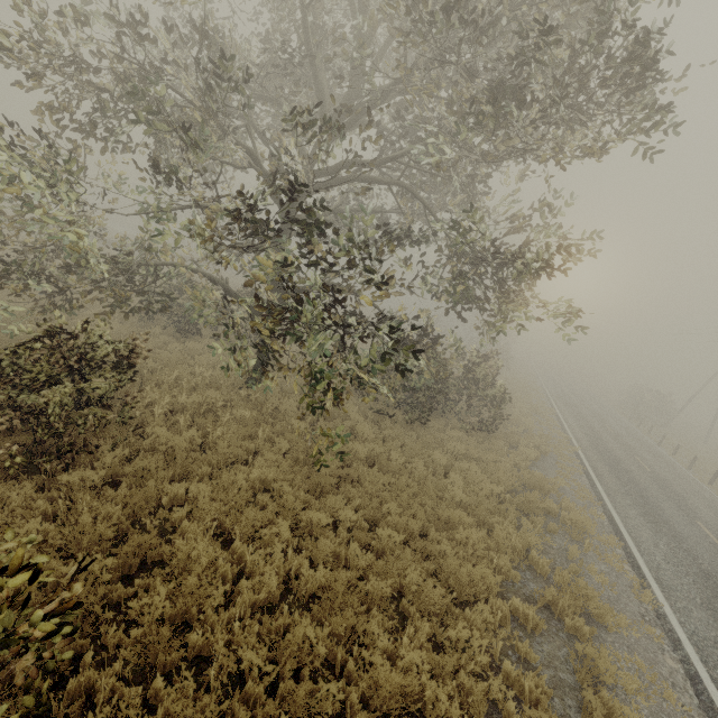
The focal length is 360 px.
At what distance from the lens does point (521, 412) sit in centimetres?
2239

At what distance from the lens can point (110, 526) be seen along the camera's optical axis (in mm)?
5770

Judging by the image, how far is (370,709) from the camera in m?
4.53

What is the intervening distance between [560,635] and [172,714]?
6514 millimetres

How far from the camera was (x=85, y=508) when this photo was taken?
5586 mm

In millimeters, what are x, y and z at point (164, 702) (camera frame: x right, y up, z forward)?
(-2049, -3620, 3779)

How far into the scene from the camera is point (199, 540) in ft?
18.2

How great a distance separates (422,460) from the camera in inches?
448

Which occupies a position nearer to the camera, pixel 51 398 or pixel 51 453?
pixel 51 398

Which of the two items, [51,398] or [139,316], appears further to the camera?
[139,316]

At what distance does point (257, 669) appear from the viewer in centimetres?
425

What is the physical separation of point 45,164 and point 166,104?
99.2 inches

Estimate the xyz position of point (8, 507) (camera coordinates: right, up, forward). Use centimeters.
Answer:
(-538, -228, 551)

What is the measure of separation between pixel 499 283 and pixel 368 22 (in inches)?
263

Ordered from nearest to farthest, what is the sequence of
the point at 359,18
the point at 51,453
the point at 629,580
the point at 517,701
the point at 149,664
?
the point at 149,664 → the point at 517,701 → the point at 51,453 → the point at 359,18 → the point at 629,580

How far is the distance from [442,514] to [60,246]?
12.0 meters

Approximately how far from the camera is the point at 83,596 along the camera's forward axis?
4332 mm

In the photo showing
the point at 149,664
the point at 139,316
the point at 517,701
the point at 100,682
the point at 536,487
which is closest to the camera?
the point at 100,682

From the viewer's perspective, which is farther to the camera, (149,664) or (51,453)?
(51,453)

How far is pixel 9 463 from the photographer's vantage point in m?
5.60

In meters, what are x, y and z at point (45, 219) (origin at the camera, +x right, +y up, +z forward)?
(-5.04, 2.25, 5.77)

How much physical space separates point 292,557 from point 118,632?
256 cm

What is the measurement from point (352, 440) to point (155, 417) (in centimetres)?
562
